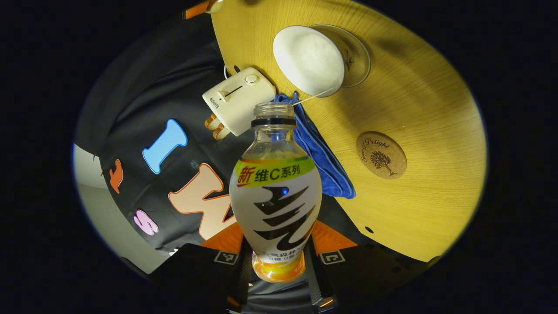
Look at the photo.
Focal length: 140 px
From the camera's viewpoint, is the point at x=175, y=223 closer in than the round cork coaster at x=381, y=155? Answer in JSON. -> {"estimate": false}
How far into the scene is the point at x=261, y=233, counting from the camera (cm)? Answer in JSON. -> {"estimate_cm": 7.3}
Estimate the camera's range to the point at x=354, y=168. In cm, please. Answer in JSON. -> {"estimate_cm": 29.7}
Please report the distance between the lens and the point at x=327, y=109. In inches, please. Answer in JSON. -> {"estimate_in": 9.2}
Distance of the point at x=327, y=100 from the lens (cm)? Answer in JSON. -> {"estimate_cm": 21.4}
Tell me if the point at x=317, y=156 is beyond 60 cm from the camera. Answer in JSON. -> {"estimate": false}
